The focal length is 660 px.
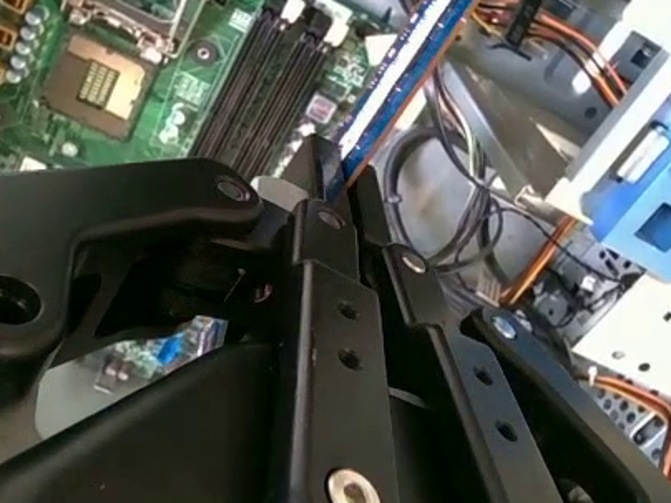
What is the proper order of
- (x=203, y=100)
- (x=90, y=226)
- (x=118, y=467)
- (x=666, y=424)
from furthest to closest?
(x=203, y=100)
(x=666, y=424)
(x=90, y=226)
(x=118, y=467)

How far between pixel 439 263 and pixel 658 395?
10.5 centimetres

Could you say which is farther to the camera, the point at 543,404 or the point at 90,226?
the point at 543,404

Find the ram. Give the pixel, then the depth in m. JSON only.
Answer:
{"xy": [412, 55], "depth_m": 0.142}

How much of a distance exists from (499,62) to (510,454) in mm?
250

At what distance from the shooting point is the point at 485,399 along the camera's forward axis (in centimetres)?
9.0

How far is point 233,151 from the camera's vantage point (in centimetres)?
31.0

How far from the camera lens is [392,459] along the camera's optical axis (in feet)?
0.24

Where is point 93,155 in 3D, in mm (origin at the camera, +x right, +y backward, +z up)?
(-118, -313, 47)

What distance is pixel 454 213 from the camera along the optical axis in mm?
353

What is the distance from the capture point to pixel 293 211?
122 mm

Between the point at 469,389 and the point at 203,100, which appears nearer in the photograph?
the point at 469,389

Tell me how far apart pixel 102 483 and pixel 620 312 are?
0.17 meters

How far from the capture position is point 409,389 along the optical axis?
0.10 meters

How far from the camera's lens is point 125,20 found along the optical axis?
0.893 ft

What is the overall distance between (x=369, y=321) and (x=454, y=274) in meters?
0.23

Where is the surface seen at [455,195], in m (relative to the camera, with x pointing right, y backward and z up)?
(0.063, -0.347, 0.030)

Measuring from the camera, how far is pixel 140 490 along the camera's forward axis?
6.1 centimetres
